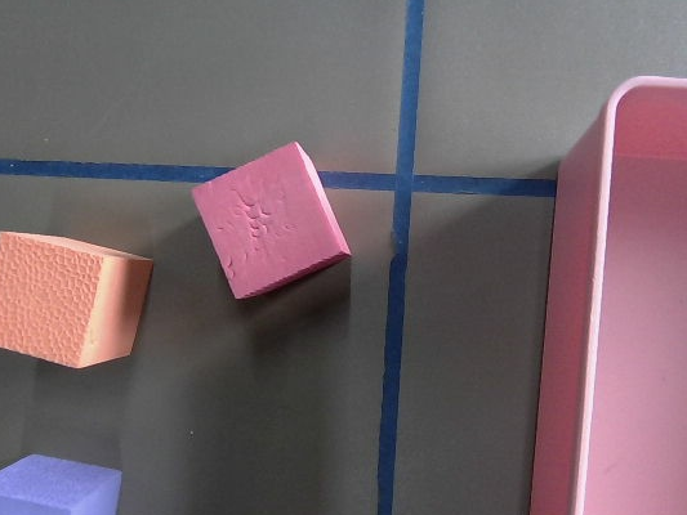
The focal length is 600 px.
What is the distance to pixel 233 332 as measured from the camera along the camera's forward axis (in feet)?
1.18

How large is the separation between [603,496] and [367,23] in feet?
1.00

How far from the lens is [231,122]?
363 mm

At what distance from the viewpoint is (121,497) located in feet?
1.19

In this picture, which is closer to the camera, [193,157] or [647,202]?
[647,202]

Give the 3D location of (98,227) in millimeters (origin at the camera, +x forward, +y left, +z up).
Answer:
(369, 152, 19)

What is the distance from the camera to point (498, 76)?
349 mm

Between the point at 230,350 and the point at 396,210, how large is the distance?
0.13m

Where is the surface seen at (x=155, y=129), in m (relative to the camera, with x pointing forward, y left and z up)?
(0.367, 0.115, 0.079)

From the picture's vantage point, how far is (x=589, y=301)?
0.803 ft

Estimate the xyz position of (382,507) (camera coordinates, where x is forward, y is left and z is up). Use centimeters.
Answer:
(34.8, -2.3, -14.8)

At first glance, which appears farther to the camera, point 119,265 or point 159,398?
point 159,398

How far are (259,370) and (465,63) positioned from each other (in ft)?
0.72

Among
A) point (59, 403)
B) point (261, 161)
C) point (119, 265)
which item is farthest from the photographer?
point (59, 403)

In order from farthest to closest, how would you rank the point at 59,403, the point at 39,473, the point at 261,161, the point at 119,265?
the point at 59,403, the point at 39,473, the point at 119,265, the point at 261,161

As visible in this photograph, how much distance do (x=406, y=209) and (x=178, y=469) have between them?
0.688 feet

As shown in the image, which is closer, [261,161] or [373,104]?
[261,161]

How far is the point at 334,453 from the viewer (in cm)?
35.2

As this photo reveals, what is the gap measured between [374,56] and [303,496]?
266 millimetres

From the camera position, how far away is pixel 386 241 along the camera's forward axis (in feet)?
1.16

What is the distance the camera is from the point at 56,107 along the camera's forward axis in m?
0.37

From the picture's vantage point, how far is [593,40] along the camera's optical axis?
1.130 feet

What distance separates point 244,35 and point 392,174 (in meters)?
0.12
